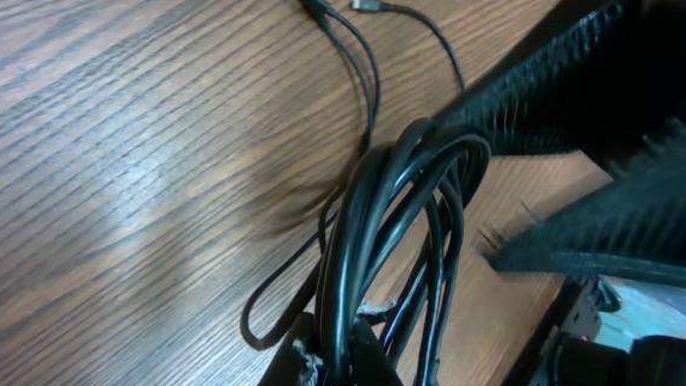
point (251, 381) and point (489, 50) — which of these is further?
point (489, 50)

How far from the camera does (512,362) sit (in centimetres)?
43.7

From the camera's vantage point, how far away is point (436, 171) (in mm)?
107

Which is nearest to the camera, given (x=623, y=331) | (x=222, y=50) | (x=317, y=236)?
(x=222, y=50)

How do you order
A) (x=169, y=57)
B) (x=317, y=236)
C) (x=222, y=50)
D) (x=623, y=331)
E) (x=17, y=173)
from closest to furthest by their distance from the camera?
(x=17, y=173) → (x=169, y=57) → (x=222, y=50) → (x=317, y=236) → (x=623, y=331)

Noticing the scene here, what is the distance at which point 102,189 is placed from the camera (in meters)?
0.229

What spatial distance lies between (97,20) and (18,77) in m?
0.055

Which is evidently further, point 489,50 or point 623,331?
point 623,331

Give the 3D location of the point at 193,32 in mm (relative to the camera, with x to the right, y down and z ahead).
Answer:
(-102, -109, 263)

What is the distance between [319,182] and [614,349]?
34.6cm

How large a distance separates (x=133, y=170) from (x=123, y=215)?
29 millimetres

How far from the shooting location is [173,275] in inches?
9.79

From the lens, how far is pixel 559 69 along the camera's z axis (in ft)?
0.445

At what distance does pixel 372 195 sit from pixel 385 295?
27.0cm

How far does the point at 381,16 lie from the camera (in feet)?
1.172

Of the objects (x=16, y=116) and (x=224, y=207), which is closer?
(x=16, y=116)

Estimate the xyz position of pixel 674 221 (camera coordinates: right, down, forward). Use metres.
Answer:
(0.084, 0.007, 0.098)

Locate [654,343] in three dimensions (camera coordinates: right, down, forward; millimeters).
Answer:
(286, 138, 354)

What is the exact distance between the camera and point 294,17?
30.7cm

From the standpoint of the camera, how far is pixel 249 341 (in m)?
0.274

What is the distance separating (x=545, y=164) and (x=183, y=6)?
440 mm

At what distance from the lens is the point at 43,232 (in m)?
0.212

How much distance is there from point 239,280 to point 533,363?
0.348 metres
